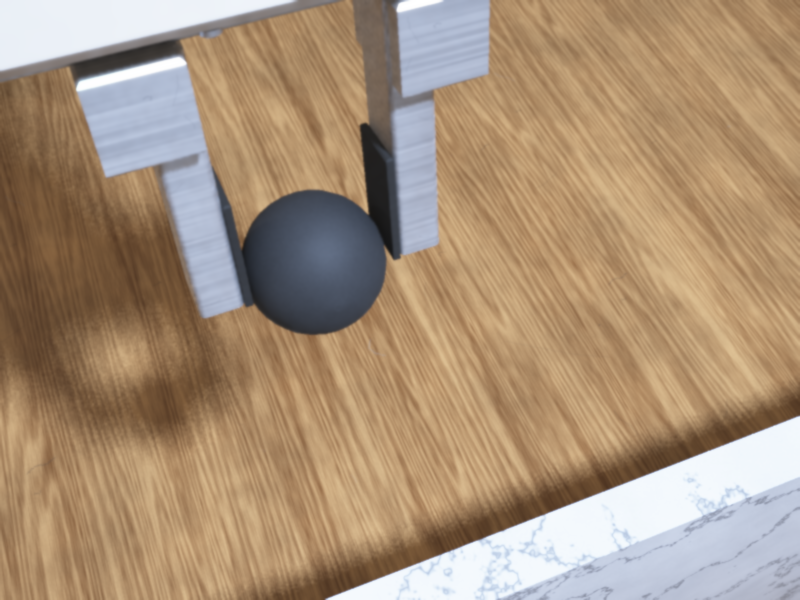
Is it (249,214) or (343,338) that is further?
(249,214)

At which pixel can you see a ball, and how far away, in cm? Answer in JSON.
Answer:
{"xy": [314, 262], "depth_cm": 23.5}

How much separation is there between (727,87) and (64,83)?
1.655 ft

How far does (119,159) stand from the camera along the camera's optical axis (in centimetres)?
19.5

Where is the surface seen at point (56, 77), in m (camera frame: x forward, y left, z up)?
(0.698, 0.259, 0.168)

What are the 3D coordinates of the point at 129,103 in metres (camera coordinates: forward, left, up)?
(0.187, 0.055, 0.040)

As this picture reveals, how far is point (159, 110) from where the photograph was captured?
191 mm

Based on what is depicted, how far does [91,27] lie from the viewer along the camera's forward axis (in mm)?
169

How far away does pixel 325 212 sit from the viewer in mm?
240

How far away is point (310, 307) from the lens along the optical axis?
0.239 meters

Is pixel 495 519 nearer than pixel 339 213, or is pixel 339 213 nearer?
pixel 339 213

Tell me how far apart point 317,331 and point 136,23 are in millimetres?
101

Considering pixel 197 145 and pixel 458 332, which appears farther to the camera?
pixel 458 332

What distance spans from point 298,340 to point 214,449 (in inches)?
3.37

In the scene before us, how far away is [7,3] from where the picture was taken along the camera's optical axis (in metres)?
0.160

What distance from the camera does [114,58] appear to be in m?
0.188

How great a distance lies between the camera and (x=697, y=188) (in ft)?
2.135

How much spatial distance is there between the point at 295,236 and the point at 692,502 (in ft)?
0.576
